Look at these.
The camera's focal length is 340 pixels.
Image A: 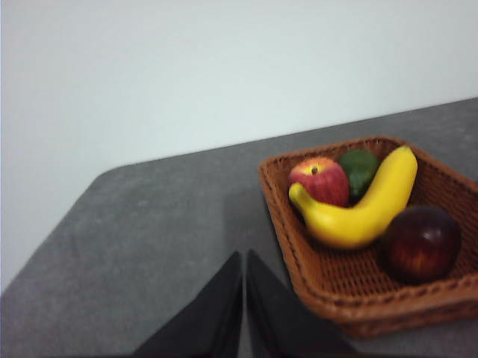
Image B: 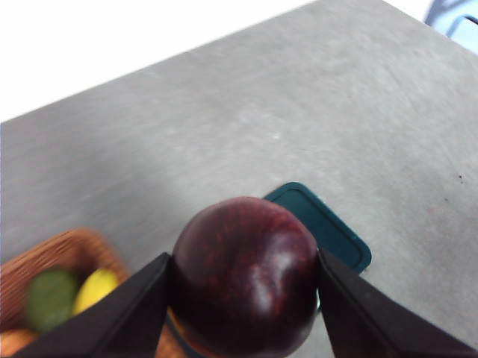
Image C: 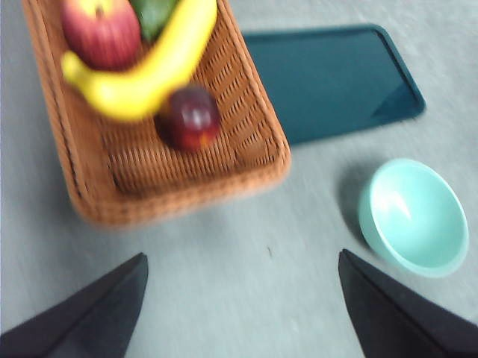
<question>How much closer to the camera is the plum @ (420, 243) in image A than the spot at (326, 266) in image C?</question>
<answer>10.0 centimeters</answer>
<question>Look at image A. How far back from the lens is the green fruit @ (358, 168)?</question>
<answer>roughly 40.3 centimeters</answer>
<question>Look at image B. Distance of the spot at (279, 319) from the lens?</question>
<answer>roughly 9.9 centimeters</answer>
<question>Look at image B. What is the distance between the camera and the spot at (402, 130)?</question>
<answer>roughly 62.4 centimeters</answer>
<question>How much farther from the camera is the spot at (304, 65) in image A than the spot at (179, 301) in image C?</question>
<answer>37.2 centimeters</answer>
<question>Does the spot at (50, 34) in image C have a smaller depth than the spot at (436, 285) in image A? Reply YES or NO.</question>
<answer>NO</answer>
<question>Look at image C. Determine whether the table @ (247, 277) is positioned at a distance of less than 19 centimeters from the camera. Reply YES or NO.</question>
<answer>NO</answer>
